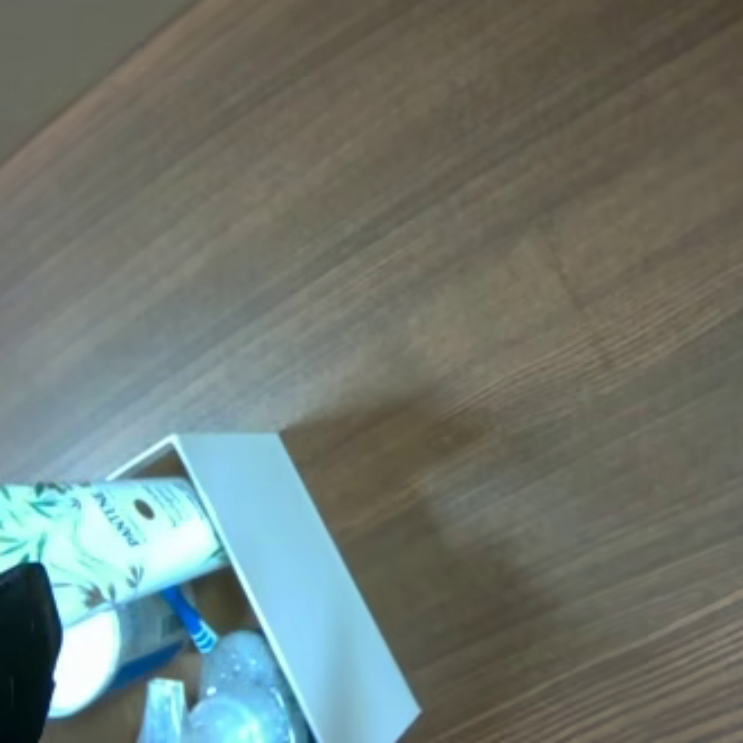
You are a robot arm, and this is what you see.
Horizontally speaking, is the white tube located at 120,536 right of the tool tip? Write 1 for yes and 0 for no.
0

How far forward along the gripper's pointing direction does the white tube located at 120,536 sit relative to the gripper's fingertips? Round it. Tell me briefly.
Roughly 0.17 meters.

